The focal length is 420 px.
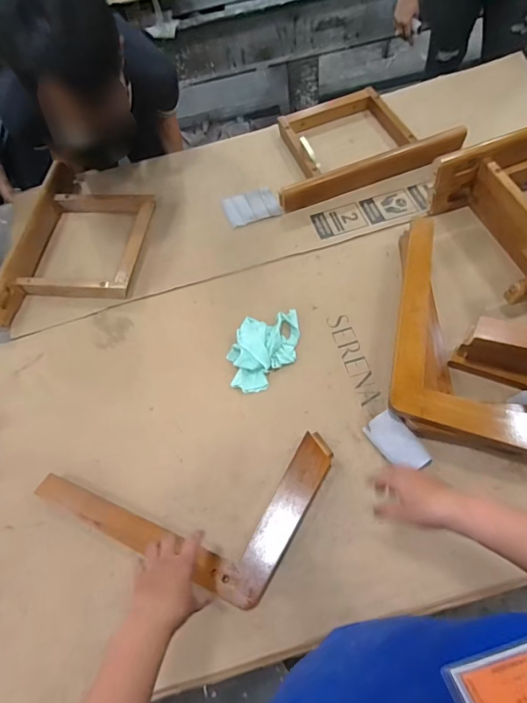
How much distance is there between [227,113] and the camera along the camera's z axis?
2060mm

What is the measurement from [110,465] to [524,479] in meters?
0.754

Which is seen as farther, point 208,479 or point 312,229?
point 312,229

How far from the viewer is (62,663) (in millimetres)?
684

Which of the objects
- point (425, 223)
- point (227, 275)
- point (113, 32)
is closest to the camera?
point (113, 32)

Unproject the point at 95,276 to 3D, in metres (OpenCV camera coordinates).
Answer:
(-0.417, -0.187, 1.052)

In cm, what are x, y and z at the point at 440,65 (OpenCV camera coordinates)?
(67.2, -108.2, 160.2)

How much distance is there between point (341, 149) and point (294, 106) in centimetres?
78.0

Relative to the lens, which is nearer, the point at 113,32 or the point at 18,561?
the point at 113,32

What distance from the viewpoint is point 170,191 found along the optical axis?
1.144m

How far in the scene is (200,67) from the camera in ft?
5.245

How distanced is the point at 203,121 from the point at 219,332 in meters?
1.438

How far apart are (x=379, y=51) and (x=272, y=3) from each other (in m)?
1.192

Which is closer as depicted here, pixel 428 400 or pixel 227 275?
pixel 428 400

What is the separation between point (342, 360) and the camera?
2.850 ft

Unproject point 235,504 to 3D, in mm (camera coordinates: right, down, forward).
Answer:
(-52, 280, 776)

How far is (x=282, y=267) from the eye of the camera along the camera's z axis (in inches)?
38.90

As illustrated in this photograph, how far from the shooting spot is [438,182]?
918 millimetres

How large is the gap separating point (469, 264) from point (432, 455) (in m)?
0.441

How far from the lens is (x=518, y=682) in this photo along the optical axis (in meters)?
0.219

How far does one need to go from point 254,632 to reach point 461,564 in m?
0.347

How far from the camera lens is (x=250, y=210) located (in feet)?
3.551

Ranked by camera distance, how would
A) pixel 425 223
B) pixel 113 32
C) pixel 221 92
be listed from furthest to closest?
pixel 221 92 > pixel 425 223 > pixel 113 32
